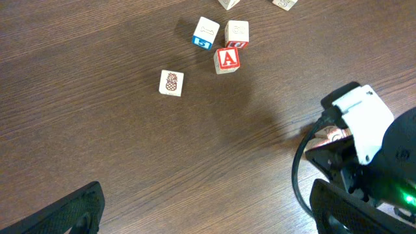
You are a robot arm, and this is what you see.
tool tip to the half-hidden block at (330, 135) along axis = 8.0 inches.
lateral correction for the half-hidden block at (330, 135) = Right.
